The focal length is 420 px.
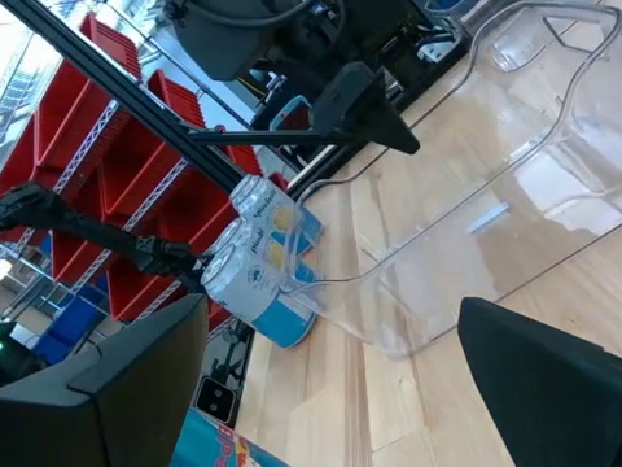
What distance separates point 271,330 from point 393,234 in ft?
0.545

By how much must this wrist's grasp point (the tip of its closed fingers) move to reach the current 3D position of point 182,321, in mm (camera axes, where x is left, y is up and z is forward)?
(33, 1, -23)

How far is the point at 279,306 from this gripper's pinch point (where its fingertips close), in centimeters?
33.6

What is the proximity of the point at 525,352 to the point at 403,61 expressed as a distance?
663mm

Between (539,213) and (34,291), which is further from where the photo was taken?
(34,291)

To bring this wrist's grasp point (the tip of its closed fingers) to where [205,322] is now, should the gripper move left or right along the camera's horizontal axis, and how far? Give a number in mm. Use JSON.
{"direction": "left", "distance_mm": 33}

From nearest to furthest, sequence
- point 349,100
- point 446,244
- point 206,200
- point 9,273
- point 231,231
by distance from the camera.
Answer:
point 349,100 → point 446,244 → point 231,231 → point 206,200 → point 9,273

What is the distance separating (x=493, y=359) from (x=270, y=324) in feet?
1.204

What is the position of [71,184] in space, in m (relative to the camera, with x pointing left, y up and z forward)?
(1.020, 0.207, 1.743)

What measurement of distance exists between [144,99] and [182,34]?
1.655 feet

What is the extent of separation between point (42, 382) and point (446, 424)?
9.84 inches

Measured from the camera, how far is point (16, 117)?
10.654ft

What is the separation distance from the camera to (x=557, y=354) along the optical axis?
2.91 inches

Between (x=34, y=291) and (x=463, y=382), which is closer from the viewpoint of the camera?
(x=463, y=382)

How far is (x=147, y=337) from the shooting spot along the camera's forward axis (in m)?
0.077

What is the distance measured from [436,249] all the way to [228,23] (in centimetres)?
24.9

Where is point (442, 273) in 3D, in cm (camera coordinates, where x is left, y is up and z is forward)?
(-10.9, -3.3, 35.2)

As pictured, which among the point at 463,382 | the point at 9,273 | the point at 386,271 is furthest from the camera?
the point at 9,273

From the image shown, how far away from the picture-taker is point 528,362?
81 millimetres

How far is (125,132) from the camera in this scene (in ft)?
5.611

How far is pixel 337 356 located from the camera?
0.387 m

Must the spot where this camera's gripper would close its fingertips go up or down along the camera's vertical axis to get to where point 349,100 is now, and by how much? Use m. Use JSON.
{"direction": "up", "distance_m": 0.112}

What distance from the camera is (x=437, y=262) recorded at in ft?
1.204

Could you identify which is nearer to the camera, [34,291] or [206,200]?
[206,200]

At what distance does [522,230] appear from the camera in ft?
1.035

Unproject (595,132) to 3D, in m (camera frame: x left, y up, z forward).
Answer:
(-0.216, 0.076, 0.325)

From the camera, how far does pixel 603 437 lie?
0.065 meters
